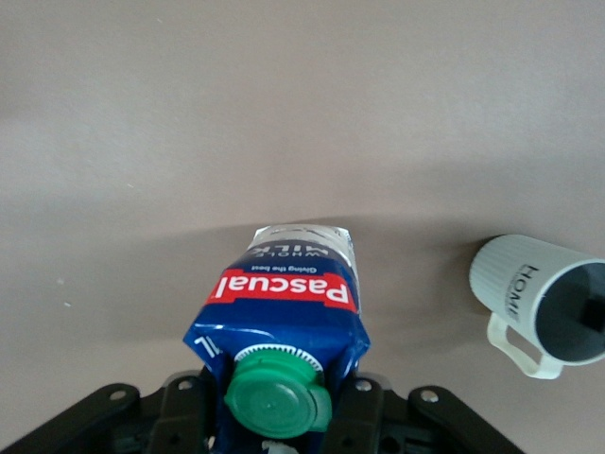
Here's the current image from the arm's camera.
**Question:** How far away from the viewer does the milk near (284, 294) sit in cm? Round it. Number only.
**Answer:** 14

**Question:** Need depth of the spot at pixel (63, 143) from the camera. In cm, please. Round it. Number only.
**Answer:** 31

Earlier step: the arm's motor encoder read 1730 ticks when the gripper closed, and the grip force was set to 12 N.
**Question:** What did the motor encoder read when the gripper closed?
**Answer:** The motor encoder read 1730 ticks when the gripper closed.

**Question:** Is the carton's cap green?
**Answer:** Yes, the carton's cap is green.

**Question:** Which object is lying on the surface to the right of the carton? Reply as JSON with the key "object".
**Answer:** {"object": "mug"}

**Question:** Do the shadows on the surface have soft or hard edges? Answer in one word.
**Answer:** Soft

